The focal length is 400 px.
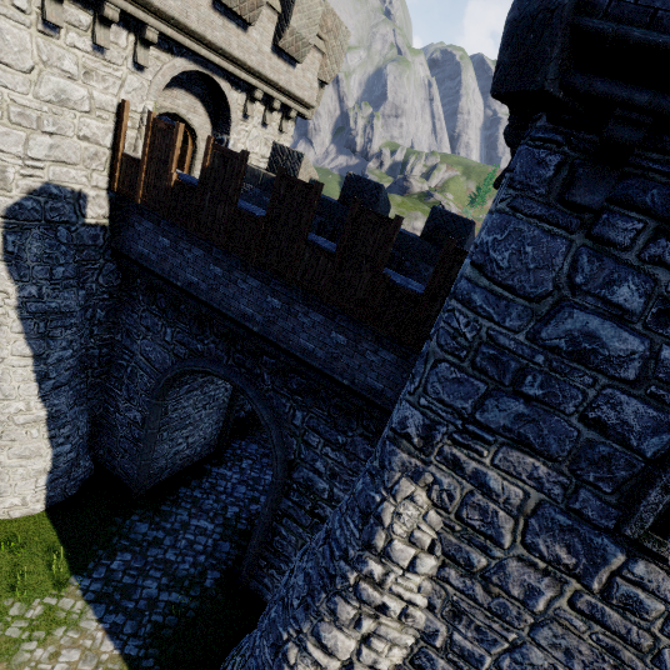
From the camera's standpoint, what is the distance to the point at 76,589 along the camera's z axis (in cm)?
1127

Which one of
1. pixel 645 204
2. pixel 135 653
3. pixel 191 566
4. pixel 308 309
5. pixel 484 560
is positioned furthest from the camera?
pixel 191 566

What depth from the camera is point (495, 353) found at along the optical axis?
4782 mm

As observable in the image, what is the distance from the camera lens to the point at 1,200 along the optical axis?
9.58 m

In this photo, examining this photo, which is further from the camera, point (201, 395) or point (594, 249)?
point (201, 395)

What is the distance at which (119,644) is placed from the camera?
1039 centimetres

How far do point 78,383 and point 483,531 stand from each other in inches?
511

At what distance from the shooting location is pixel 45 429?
12.3 metres

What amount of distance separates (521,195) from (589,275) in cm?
114

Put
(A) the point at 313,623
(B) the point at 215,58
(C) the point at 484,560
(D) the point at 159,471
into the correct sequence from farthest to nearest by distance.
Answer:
(D) the point at 159,471 > (B) the point at 215,58 > (A) the point at 313,623 > (C) the point at 484,560

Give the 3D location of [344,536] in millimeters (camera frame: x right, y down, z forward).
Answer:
(159, 3222, 6233)

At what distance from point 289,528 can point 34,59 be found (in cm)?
1255

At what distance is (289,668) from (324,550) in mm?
2129

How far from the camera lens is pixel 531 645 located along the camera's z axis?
17.0 feet

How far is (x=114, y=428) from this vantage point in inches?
572

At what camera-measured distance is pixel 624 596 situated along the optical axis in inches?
178

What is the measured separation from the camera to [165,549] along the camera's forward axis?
13086 millimetres

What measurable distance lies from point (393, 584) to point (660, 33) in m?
6.99

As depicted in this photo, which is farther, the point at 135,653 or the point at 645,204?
the point at 135,653

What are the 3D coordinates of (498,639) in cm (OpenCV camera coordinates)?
(233, 435, 540)

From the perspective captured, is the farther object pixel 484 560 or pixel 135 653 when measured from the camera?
pixel 135 653

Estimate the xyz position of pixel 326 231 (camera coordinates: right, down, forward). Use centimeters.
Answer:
(-22, -321, 1274)

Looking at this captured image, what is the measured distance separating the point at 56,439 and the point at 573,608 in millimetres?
14058
